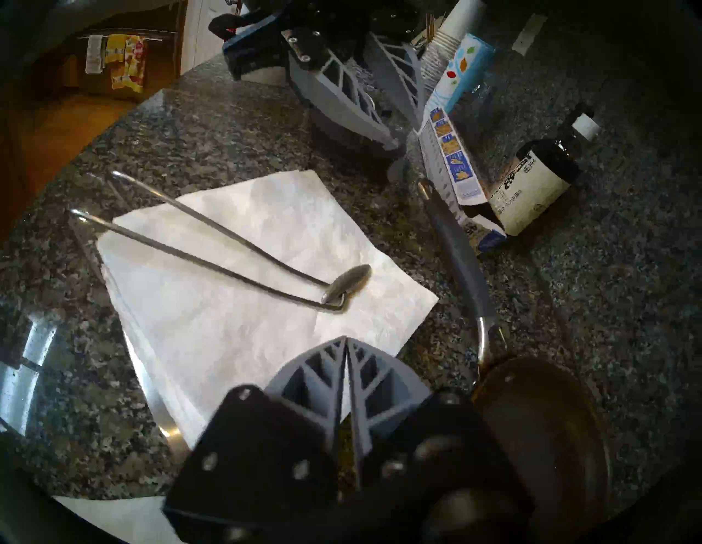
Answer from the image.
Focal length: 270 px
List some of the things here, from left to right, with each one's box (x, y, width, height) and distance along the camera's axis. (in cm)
metal tongs: [70, 171, 301, 141], 17.1 cm
white paper towel: [97, 171, 340, 276], 12.7 cm
yellow floral towel: [111, 36, 35, 57], 138.3 cm
brown frying pan: [419, 180, 192, 362], 20.7 cm
cardboard box: [419, 107, 87, 146], 35.1 cm
white paper cup stack: [421, 0, 64, 95], 46.9 cm
dark glass bottle: [516, 103, 83, 81], 27.6 cm

